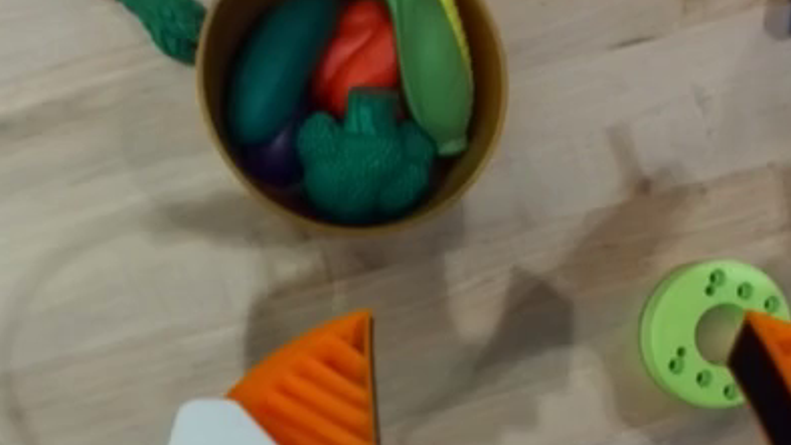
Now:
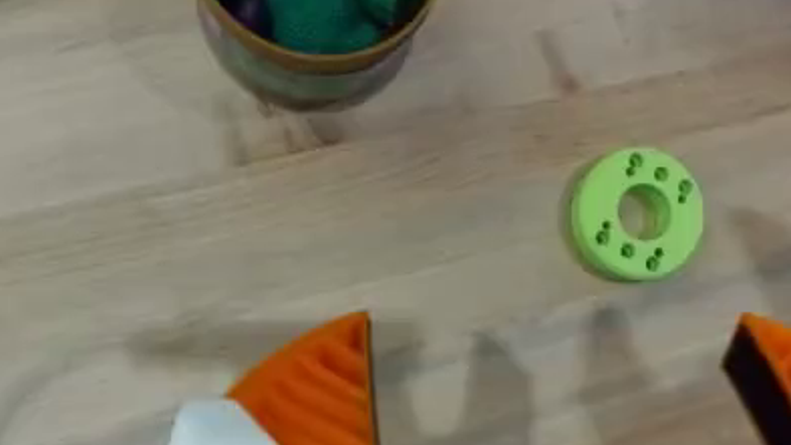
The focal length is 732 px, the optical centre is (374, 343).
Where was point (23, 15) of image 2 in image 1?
[31, 142]
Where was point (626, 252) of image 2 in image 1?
[703, 380]
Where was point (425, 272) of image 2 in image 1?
[478, 404]
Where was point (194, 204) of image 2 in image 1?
[226, 343]
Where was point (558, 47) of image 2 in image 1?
[630, 142]
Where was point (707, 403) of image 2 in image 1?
out of view
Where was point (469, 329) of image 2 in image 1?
out of view
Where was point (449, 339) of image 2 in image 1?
out of view
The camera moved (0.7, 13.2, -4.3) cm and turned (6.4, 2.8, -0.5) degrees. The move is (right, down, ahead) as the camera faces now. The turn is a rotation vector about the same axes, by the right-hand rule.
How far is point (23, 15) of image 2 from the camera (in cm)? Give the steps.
Match in image 1: (31, 142)
Lens distortion: small
With the camera's turn undone = (31, 142) rotated by (-6.4, -2.8, 0.5) degrees = (-3, 221)
Parallax in y = 221 - 15 = 206 px
Pixels from centre = 221 - 343 = -122 px
Depth = (focal length · move down - pixels from centre · move ahead) / parallax = (732 · 13.2 - (-122) · (-4.3)) / 206 = (9662.4 - 524.6) / 206 = 9137.8 / 206 = 44.4 cm
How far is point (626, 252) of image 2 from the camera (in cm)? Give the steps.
Match in image 1: (703, 380)
Lens distortion: small
With the camera's turn undone = (703, 380) rotated by (-6.4, -2.8, 0.5) degrees = (664, 464)
Parallax in y = 464 - 252 = 212 px
Pixels from centre = 464 - 343 = 121 px
Depth = (focal length · move down - pixels from centre · move ahead) / parallax = (732 · 13.2 - 121 · (-4.3)) / 212 = (9662.4 - (-520.3)) / 212 = 10182.7 / 212 = 48.0 cm
